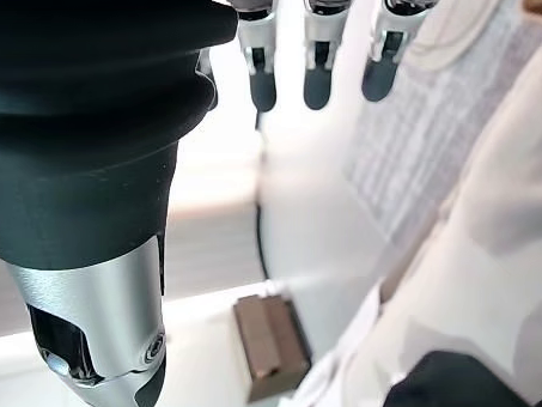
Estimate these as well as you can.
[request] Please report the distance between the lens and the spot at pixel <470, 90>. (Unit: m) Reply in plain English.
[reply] The z-distance from the camera to the spot at pixel <470, 90> is 0.906 m.
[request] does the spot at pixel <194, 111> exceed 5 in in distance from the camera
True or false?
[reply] false
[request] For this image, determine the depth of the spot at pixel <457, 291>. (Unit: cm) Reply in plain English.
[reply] The distance between the lens and the spot at pixel <457, 291> is 46.9 cm.
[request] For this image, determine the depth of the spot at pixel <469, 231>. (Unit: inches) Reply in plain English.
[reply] The depth of the spot at pixel <469, 231> is 18.9 in.
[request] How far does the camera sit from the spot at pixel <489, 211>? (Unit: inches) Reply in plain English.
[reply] The spot at pixel <489, 211> sits 18.3 in from the camera.
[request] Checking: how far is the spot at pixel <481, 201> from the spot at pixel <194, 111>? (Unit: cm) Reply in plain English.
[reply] The 3D distance between the spot at pixel <481, 201> and the spot at pixel <194, 111> comes to 50.3 cm.
